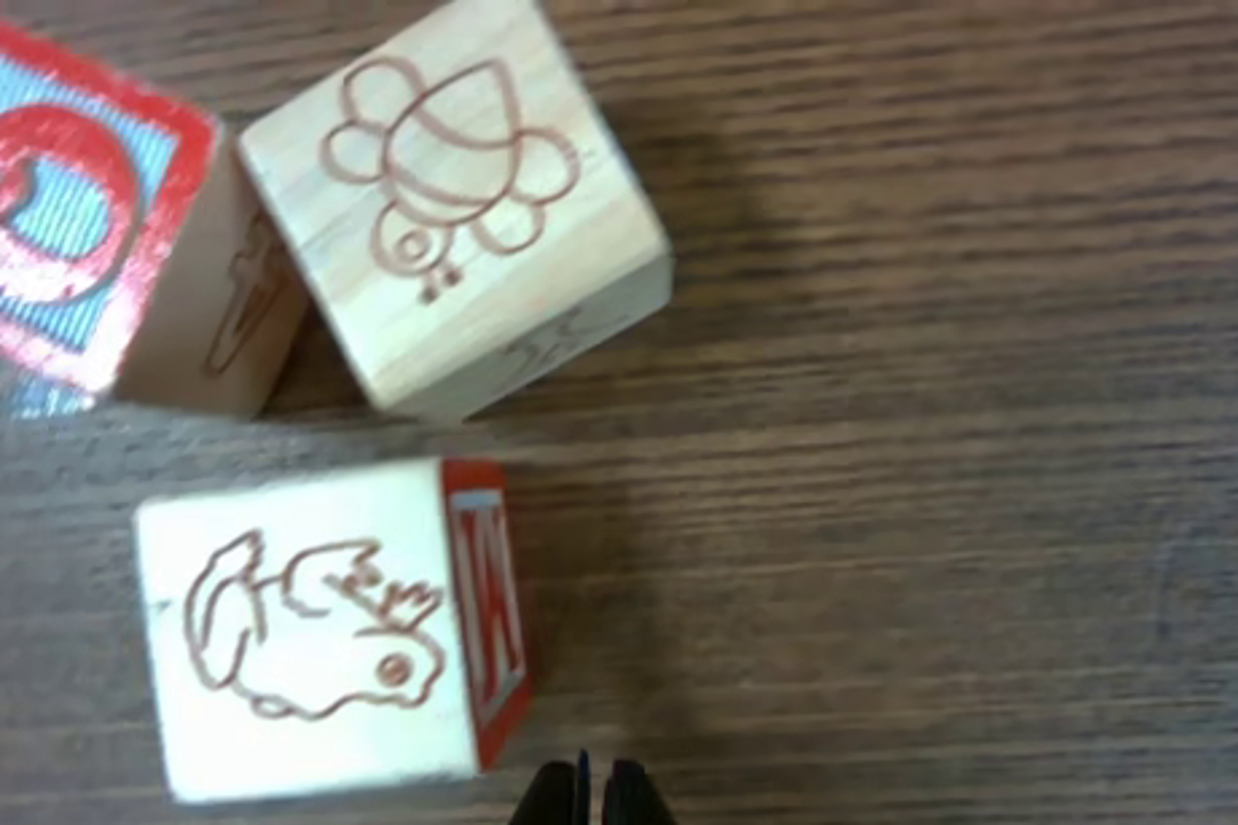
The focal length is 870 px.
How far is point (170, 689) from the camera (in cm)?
8.2
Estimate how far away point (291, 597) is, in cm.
8.0
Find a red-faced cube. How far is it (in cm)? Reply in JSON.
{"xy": [73, 240], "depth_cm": 8.3}
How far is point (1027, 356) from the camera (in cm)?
10.3
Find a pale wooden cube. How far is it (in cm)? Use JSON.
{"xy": [449, 186], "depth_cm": 7.8}
